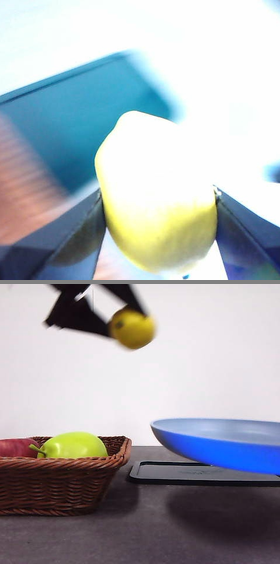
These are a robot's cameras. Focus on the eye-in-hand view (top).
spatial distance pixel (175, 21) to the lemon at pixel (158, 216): 55cm.
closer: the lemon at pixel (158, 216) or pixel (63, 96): The lemon at pixel (158, 216).
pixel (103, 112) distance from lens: 40cm.
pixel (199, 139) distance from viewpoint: 44cm.
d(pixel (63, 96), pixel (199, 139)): 23cm.
